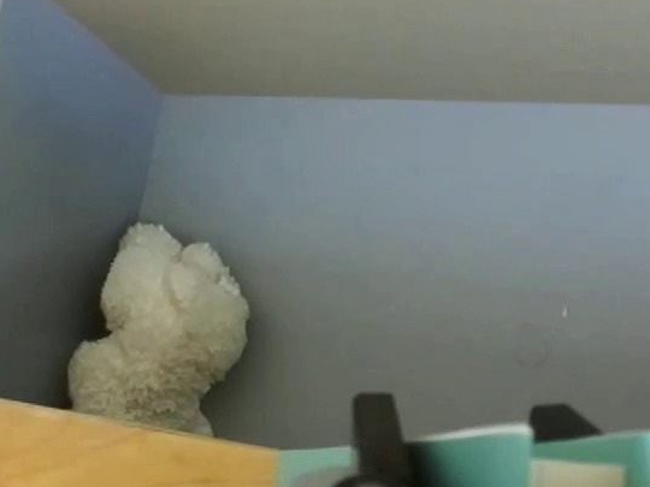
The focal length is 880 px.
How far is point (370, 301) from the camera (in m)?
0.526
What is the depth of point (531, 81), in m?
0.479
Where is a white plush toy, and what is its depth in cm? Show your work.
Pixel: (147, 369)
Edges: (104, 313), (235, 362)
Span in the image = sqrt((235 - 104)**2 + (362 - 313)**2) = 140 px
Actual span ~ 8.1 cm
Depth = focal length * actual span / span in the image = 880 * 8.1 / 140 = 50.9 cm
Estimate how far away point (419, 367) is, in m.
0.509
